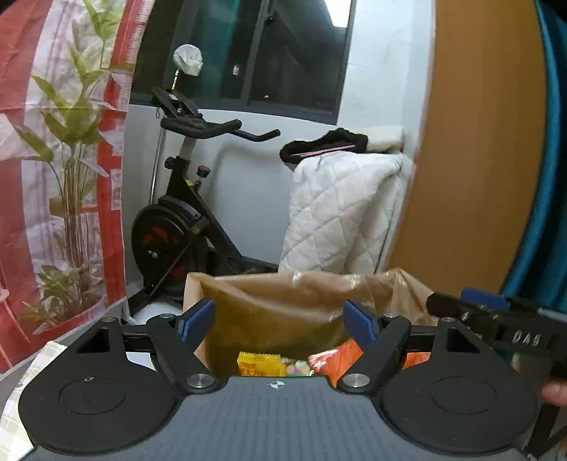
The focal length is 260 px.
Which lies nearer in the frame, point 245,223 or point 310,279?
point 310,279

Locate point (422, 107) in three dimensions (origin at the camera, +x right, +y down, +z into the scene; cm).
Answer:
(30.2, -27.5, 45.2)

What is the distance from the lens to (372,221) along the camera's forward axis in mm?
685

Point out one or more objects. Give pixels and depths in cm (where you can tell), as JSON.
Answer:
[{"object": "dark window", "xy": [269, 53]}, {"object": "exercise bike", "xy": [184, 227], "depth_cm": 103.7}, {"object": "yellow snack packet", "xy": [260, 364]}, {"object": "checked tablecloth", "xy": [12, 418]}, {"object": "white quilted blanket", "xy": [340, 209], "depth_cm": 65.5}, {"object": "open cardboard box", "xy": [269, 305], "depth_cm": 30.7}]

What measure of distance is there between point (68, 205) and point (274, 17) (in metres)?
1.373

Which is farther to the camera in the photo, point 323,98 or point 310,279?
point 323,98

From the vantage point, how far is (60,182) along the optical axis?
0.560 m

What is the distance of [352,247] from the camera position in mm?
718

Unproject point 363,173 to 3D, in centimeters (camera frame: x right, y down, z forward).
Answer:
(21.6, -16.7, 65.4)

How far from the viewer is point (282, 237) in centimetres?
125.7

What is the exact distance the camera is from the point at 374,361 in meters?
0.067

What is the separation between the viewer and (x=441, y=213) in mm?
470

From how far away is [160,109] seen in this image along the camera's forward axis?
37.82 inches

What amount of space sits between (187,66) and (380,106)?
1050 mm

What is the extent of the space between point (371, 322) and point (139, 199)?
1.448 metres

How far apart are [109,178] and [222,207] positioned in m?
0.652

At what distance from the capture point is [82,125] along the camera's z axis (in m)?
0.569

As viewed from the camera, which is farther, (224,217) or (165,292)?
(224,217)
